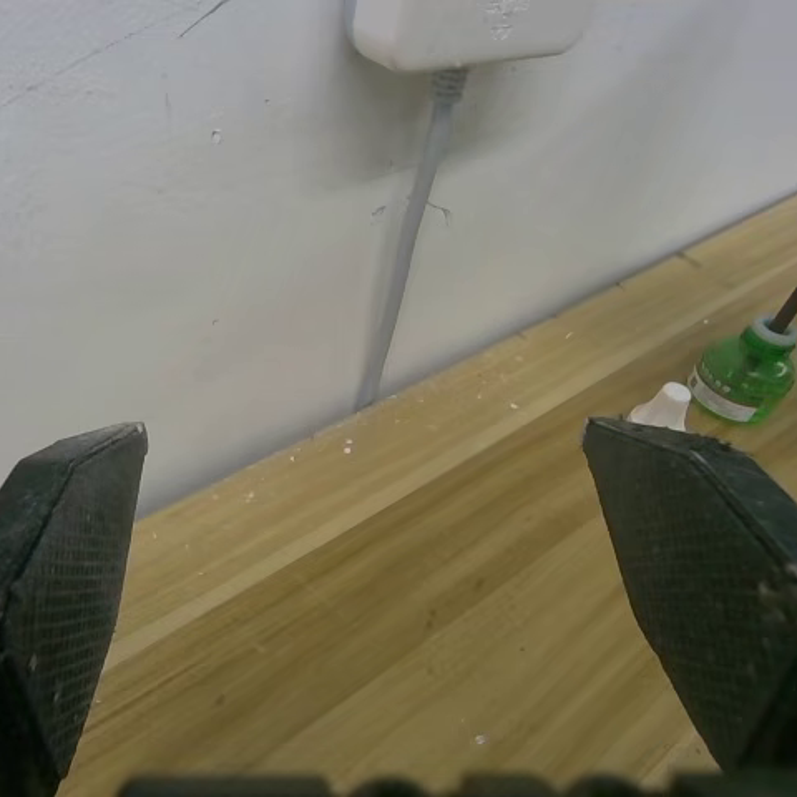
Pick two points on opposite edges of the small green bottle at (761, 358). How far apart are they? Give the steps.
True span: about 4.0 cm
Opposite edges: (743, 331), (785, 394)
Span in pixels = sqrt((785 - 743)^2 + (394 - 331)^2) = 76 px
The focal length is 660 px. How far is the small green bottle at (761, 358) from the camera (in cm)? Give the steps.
Depth = focal length * true span / span in pixels = 660 * 4.0 / 76 = 34.7 cm
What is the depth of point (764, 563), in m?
0.063
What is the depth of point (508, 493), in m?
0.311
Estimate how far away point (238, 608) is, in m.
0.265
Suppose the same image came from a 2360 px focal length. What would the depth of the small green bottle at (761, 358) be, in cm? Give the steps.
Depth = focal length * true span / span in pixels = 2360 * 4.0 / 76 = 124.2 cm
